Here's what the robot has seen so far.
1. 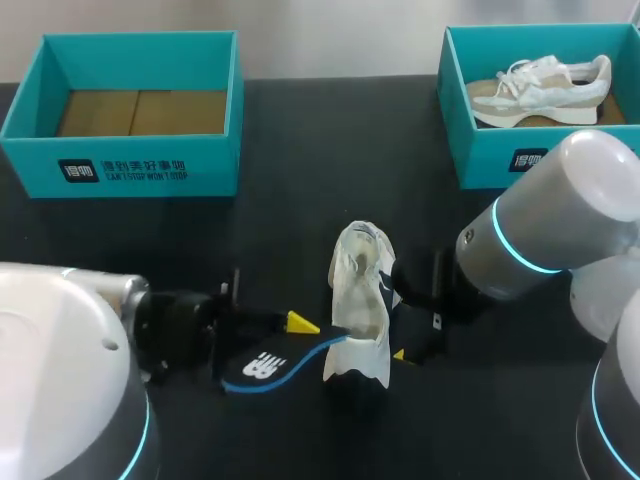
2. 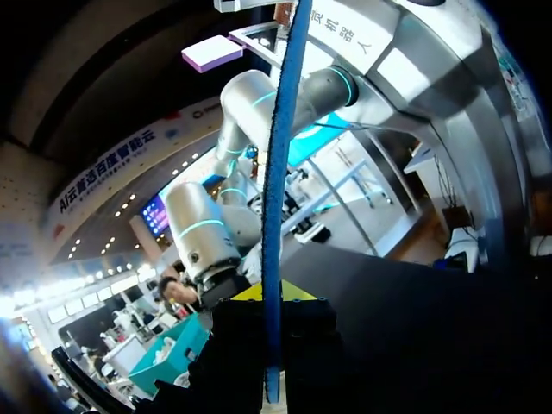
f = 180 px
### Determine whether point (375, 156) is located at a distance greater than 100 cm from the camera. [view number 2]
yep

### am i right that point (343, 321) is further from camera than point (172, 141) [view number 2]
nope

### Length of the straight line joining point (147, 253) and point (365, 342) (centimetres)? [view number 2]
822

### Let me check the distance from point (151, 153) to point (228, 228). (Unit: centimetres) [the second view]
614

